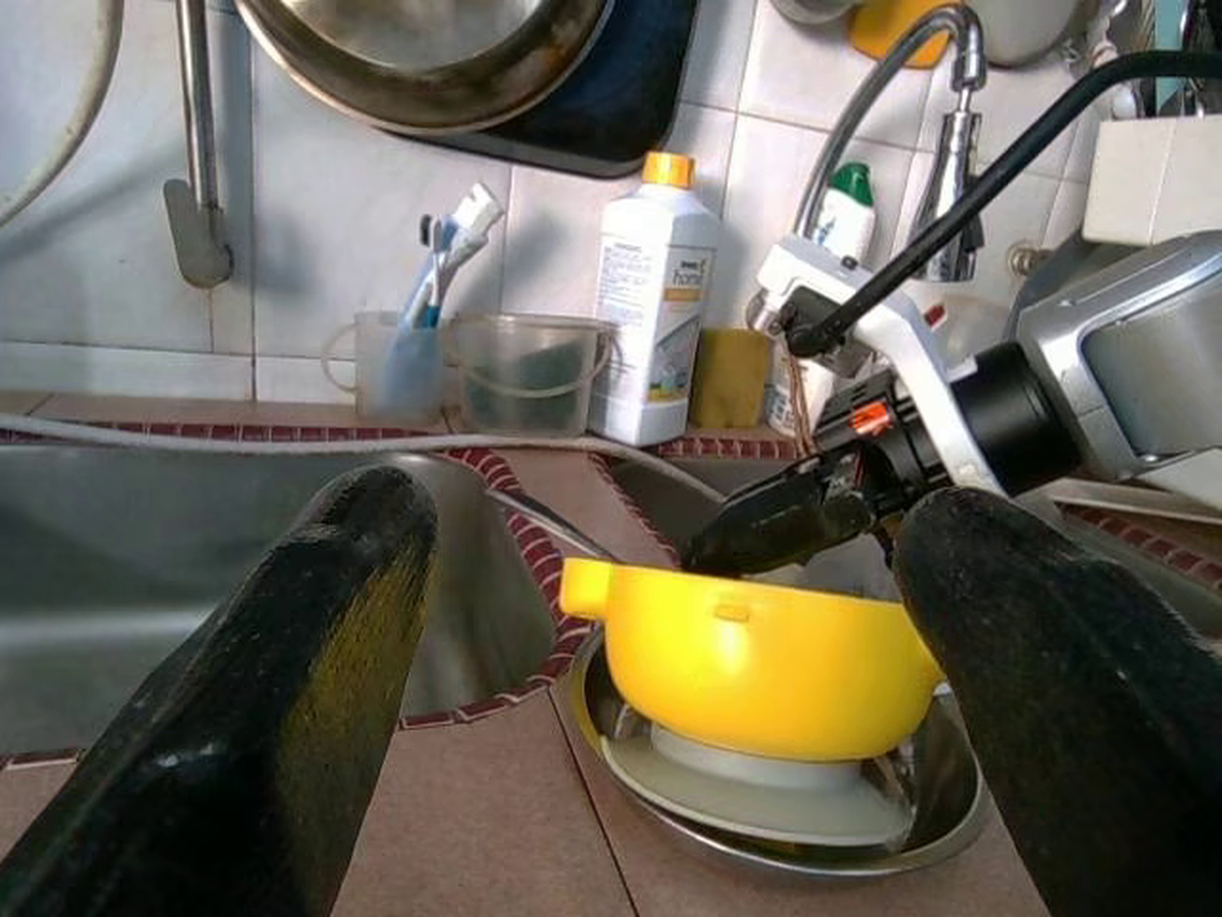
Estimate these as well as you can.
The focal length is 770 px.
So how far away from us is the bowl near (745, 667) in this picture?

0.213 m

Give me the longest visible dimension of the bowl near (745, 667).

0.098 m

